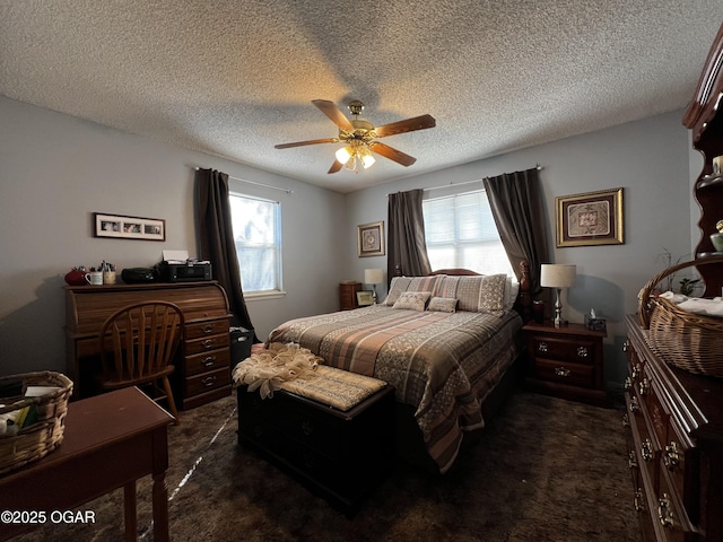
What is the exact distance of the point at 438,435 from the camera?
1542 millimetres

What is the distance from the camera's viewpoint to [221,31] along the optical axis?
1598 mm

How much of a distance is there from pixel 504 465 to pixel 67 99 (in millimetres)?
3979

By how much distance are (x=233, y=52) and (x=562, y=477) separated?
10.2ft

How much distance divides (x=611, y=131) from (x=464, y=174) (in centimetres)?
143

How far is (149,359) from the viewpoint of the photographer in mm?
2068

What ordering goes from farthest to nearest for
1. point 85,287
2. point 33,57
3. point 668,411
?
point 85,287
point 33,57
point 668,411

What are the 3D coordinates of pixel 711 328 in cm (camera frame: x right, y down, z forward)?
(86, 14, 71)

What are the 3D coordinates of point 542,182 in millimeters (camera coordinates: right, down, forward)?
(1988, -972, 3189)

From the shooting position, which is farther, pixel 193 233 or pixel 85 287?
pixel 193 233

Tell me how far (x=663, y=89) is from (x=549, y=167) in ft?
3.31

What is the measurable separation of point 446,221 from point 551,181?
4.08ft

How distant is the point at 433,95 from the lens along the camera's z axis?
2.24m

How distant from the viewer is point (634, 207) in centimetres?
272

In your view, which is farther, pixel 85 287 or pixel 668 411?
pixel 85 287

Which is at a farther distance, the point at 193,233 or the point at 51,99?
the point at 193,233

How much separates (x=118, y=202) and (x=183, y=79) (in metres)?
1.41

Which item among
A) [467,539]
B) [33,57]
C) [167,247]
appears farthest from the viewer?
[167,247]

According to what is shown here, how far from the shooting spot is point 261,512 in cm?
142

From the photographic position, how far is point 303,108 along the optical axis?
93.6 inches

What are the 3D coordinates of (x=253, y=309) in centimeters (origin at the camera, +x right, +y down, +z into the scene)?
(-137, 49, 368)

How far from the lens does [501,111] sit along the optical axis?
98.2 inches

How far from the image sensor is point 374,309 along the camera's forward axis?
3.27m
